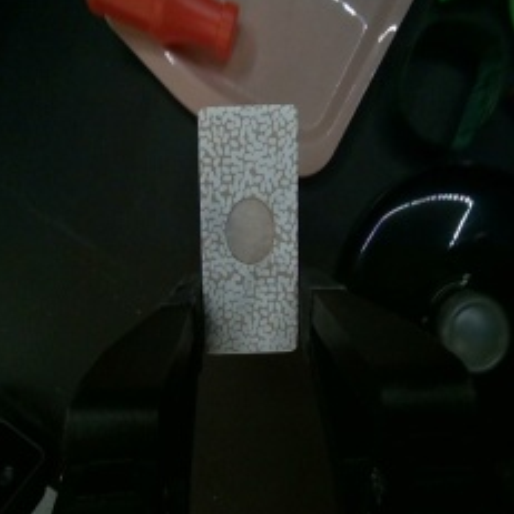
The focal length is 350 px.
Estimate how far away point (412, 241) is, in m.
0.169
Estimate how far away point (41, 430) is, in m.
0.230
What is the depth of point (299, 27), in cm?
18.0
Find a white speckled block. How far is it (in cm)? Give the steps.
Position in the image: (248, 223)
Edges: (201, 229), (297, 229)
Apparent size = 297 - 201 = 96 px
Physical size ≈ 3.4 cm
Depth = focal length * physical size / apparent size = 350 * 3.4 / 96 = 12.4 cm
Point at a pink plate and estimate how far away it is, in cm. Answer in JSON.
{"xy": [343, 67], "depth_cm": 17.6}
